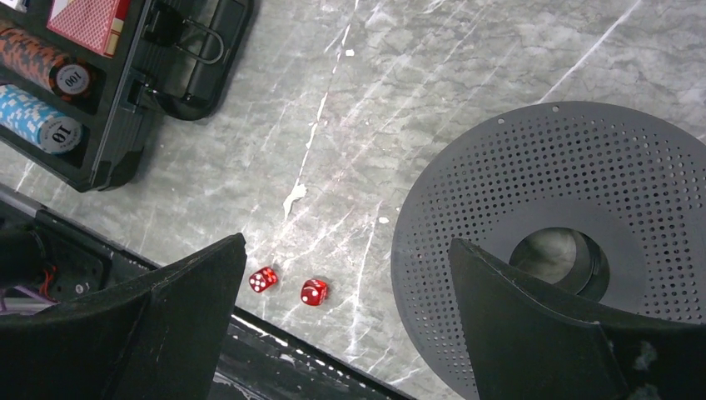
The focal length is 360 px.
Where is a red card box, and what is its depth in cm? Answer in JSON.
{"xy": [84, 20], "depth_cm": 29.4}
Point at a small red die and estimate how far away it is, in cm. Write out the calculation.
Location: (263, 278)
Endpoints: (251, 286), (274, 272)
Span in pixels = √((274 - 251)² + (286 - 272)²) = 27 px
True span ≈ 2.4 cm
Depth = focal length × true span / span in pixels = 360 × 2.4 / 27 = 32.0 cm
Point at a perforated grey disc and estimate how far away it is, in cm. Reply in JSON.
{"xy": [587, 167], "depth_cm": 20.2}
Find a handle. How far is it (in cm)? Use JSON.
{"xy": [190, 107], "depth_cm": 32.1}
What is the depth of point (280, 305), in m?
0.337
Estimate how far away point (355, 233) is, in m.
0.312
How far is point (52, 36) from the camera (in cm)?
31.4
